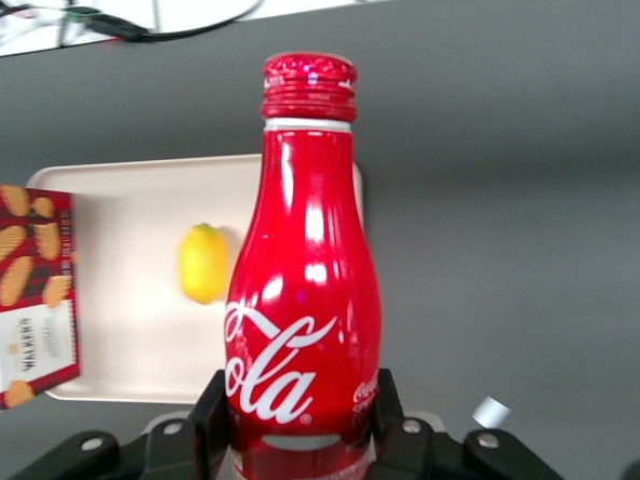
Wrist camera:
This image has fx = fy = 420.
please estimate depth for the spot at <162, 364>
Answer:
about 464 mm
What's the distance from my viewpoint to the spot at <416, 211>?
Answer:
about 429 mm
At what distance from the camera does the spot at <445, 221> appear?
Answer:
about 424 mm
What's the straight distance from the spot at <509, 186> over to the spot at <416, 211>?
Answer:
about 95 mm
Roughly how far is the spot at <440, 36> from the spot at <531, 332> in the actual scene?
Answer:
about 315 mm
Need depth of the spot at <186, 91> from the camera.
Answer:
about 464 mm
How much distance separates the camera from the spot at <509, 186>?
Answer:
about 416 mm
